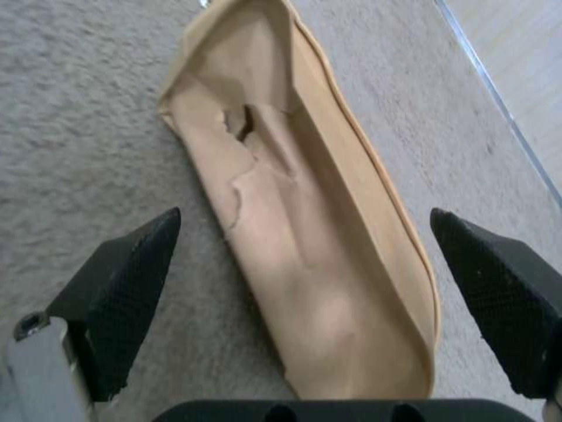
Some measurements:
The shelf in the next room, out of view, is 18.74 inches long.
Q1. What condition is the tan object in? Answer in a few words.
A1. Torn, with a hole

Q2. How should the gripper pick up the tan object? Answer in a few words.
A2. Gently, without crushing it

Q3. distance from camera to the ungrasped tan paper bag located at 305,234 (cm)? Round it.
A3. 13

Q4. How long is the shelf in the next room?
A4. The shelf in the next room is 18.74 inches long.

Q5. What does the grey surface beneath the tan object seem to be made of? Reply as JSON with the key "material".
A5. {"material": "carpet"}

Q6. Going by depth from the camera, is the spot at pixel 492,204 the nearer one relative to the spot at pixel 502,69?
A6. Yes.

Q7. What's the depth to the spot at pixel 19,163 (cm)? Round it.
A7. 11

